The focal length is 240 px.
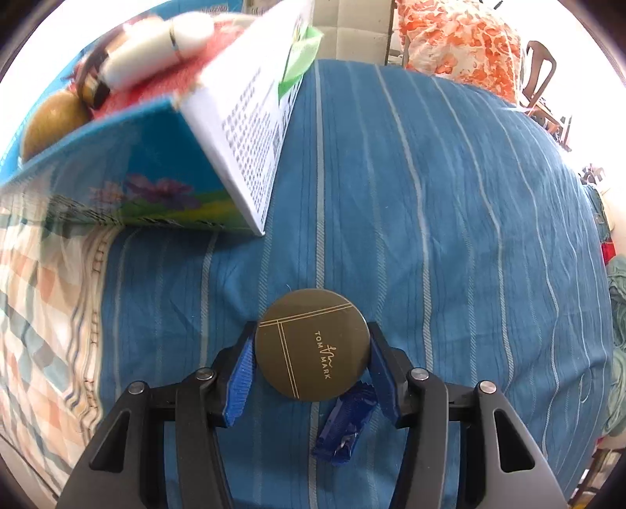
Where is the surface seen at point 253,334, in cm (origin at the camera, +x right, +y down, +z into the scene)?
(-2.6, 3.2, 10.3)

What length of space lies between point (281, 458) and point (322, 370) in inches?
3.11

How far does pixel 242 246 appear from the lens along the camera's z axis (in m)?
0.151

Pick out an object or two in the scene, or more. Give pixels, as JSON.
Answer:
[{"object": "blue striped bedspread", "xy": [449, 195]}]

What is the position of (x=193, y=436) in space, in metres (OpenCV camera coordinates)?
(-0.031, 0.046, 0.046)

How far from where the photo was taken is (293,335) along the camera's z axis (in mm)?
99

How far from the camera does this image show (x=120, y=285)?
0.477 feet

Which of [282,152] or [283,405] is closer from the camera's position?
[283,405]

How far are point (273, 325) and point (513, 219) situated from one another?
0.214m

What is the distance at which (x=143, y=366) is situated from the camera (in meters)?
0.125

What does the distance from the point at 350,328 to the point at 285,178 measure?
0.116m

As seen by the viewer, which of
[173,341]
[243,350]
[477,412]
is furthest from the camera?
[173,341]

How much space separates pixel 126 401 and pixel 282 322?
72 millimetres

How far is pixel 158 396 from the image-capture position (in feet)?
0.206

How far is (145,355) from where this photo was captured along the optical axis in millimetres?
128

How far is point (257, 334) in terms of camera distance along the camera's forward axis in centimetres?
10.1

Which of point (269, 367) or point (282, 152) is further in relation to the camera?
point (282, 152)

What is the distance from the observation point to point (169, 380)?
0.122 meters
